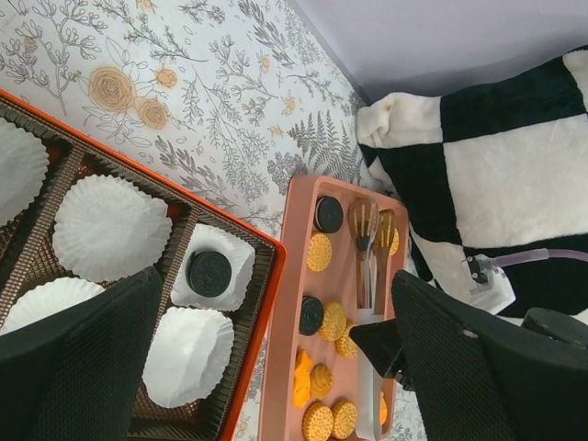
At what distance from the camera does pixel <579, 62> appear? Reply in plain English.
Relative to the camera, pixel <579, 62> sits at a depth of 43.9 centimeters.
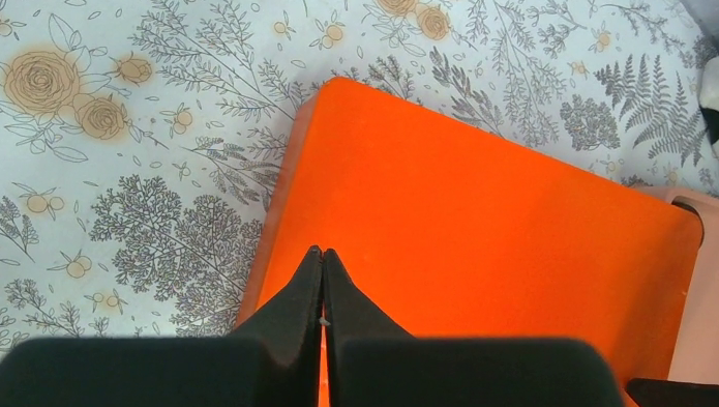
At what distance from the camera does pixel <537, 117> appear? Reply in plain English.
Relative to the camera, pixel <537, 117> sits at a depth of 40.6 centimeters.
